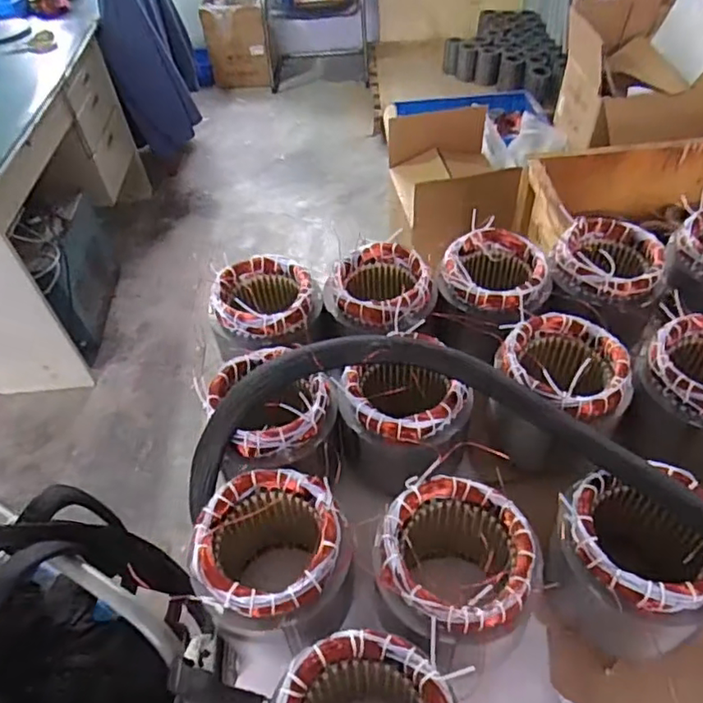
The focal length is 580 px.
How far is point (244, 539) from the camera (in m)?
0.522
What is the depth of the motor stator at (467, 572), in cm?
57.6
